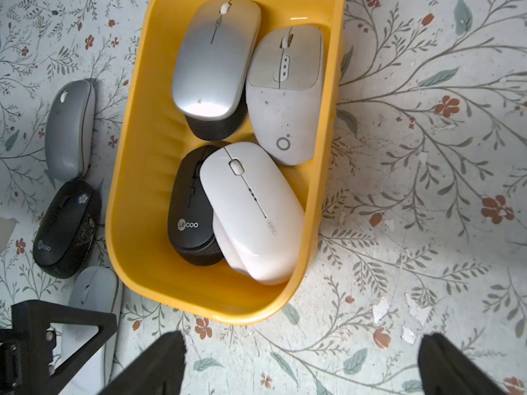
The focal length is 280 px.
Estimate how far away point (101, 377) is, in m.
0.272
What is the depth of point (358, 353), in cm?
21.0
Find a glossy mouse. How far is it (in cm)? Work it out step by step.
Location: (251, 212)
Endpoints: (214, 232), (295, 195)
Apparent span = sqrt((295 - 214)^2 + (232 - 195)^2) = 89 px
Physical span: about 6.9 cm
Depth = focal length * physical span / apparent span = 280 * 6.9 / 89 = 21.7 cm
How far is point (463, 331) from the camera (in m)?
0.191
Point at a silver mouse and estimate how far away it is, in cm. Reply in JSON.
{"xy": [216, 60], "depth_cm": 21.6}
